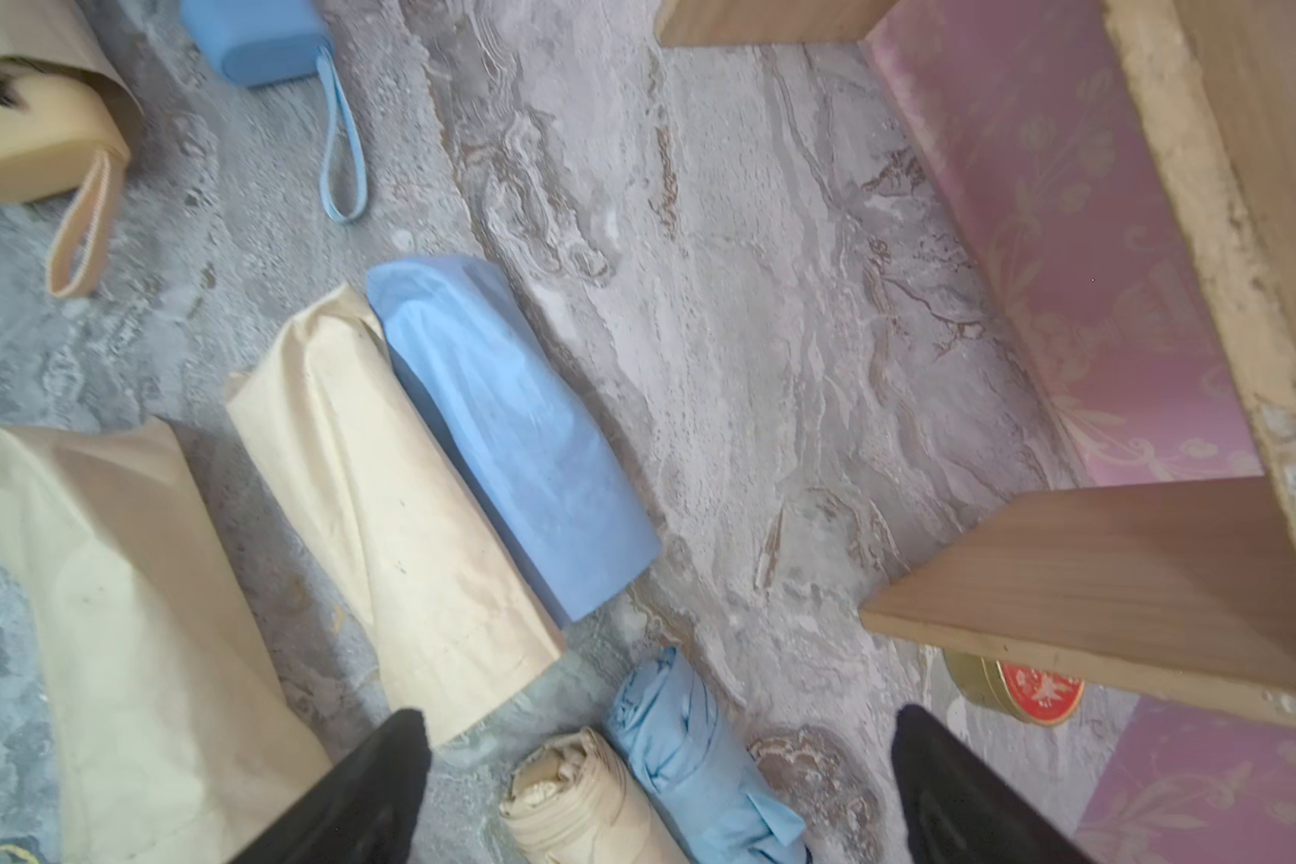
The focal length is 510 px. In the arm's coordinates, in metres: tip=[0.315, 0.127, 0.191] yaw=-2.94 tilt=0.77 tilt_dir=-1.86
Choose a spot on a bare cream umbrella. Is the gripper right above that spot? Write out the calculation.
Bare cream umbrella: pixel (593, 821)
Going straight down, the gripper lands at: (525, 640)
Error right in the picture: about 0.030 m
Error up in the picture: about -0.066 m
Picture right, in the arm's axes = (cos(yaw), sin(yaw)) = (cos(-2.94), sin(-2.94)) = (-0.980, -0.200)
Picture up, in the arm's axes = (-sin(yaw), cos(yaw)) = (0.200, -0.980)
Move = error right * picture right + error up * picture up = 0.030 * (-0.980, -0.200) + (-0.066) * (0.200, -0.980) = (-0.043, 0.059) m
Target = tip + move = (0.315, 0.127) + (-0.043, 0.059) = (0.272, 0.186) m
Length of the move = sqrt((-0.043)^2 + 0.059^2) = 0.073 m
Lined up (within 0.02 m)? 0.073 >= 0.02, so no
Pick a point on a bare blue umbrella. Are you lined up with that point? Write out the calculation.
Bare blue umbrella: pixel (702, 773)
Going straight down, the gripper lands at: (525, 640)
Error right in the picture: about 0.087 m
Error up in the picture: about -0.061 m
Picture right, in the arm's axes = (cos(yaw), sin(yaw)) = (cos(-2.94), sin(-2.94)) = (-0.980, -0.200)
Picture up, in the arm's axes = (-sin(yaw), cos(yaw)) = (0.200, -0.980)
Move = error right * picture right + error up * picture up = 0.087 * (-0.980, -0.200) + (-0.061) * (0.200, -0.980) = (-0.097, 0.042) m
Target = tip + move = (0.315, 0.127) + (-0.097, 0.042) = (0.218, 0.169) m
Length of the move = sqrt((-0.097)^2 + 0.042^2) = 0.106 m
Lined up (within 0.02 m)? 0.106 >= 0.02, so no
